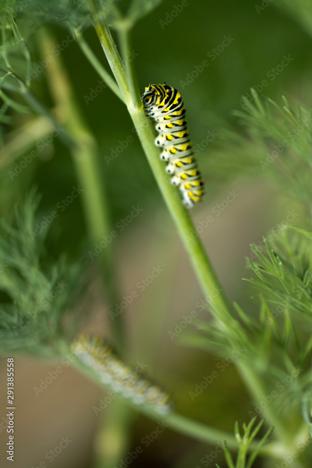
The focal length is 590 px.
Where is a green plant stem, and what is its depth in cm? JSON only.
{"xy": [85, 177], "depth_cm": 25.5}
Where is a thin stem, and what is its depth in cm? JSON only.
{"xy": [183, 217], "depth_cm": 16.4}
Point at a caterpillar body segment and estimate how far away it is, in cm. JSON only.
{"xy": [174, 140], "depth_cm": 17.0}
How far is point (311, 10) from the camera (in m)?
0.21
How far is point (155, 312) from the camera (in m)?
0.31
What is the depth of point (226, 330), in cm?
18.7
